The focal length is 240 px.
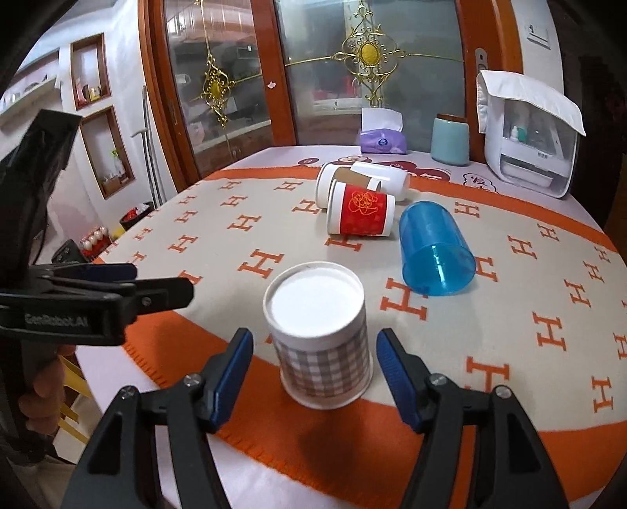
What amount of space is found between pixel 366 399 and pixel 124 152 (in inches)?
74.41

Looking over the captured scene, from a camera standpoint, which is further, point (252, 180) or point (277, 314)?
point (252, 180)

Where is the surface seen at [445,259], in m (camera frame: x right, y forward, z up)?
(0.127, 0.208, 0.010)

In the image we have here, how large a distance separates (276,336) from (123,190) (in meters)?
1.765

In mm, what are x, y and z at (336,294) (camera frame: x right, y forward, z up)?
(11, 125, -13)

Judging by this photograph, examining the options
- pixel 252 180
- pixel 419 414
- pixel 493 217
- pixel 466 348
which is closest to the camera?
pixel 419 414

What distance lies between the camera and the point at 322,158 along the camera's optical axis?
0.621 metres

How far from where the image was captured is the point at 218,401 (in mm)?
70

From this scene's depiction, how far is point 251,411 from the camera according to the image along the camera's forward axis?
15.5 centimetres

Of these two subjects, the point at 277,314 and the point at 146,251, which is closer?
the point at 277,314

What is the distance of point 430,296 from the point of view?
217 mm

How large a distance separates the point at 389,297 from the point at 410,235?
0.064 metres

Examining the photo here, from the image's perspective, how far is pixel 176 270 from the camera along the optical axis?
30.4cm

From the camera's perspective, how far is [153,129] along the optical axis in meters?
0.996

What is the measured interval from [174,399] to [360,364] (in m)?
0.107

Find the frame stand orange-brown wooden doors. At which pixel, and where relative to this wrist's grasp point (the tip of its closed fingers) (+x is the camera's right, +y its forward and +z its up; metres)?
(282, 78), offset (-0.114, 0.517, 0.713)

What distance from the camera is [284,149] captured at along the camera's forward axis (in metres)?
0.779

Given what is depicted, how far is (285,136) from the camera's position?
808 mm
